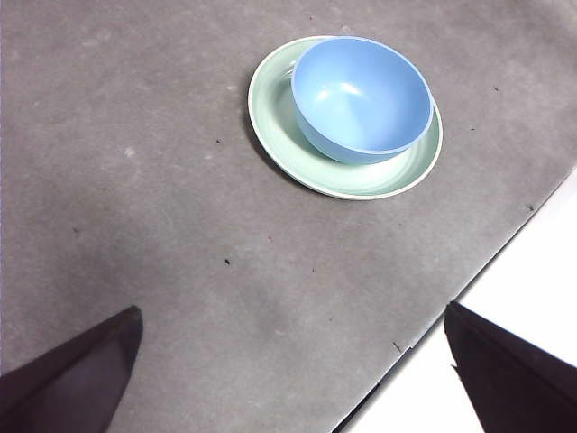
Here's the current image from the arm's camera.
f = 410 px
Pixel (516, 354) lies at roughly 89mm from the camera.
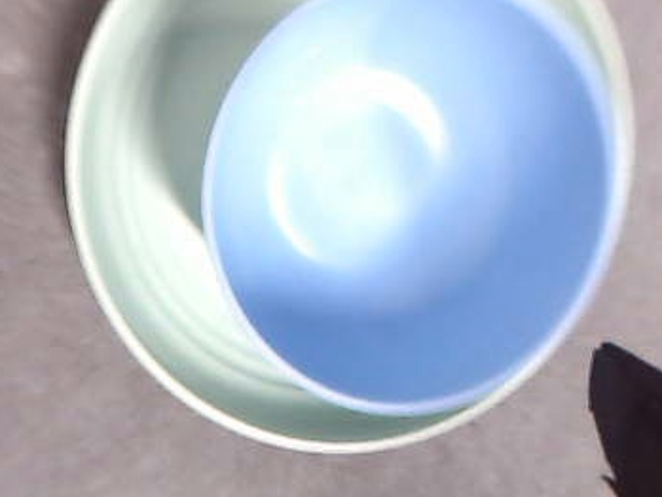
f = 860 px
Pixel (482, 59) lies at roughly 290mm from the camera.
